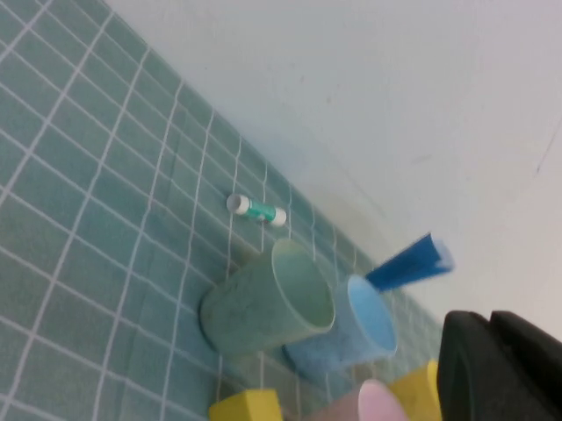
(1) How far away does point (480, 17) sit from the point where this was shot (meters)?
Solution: Somewhere near 0.555 meters.
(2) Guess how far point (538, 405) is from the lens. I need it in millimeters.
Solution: 78 millimeters or so.
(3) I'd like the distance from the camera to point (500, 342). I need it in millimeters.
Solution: About 98 millimeters from the camera.
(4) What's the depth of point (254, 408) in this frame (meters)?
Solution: It's 0.354 meters away.
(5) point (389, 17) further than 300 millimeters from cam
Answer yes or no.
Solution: Yes.
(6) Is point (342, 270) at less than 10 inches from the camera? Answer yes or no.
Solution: No.
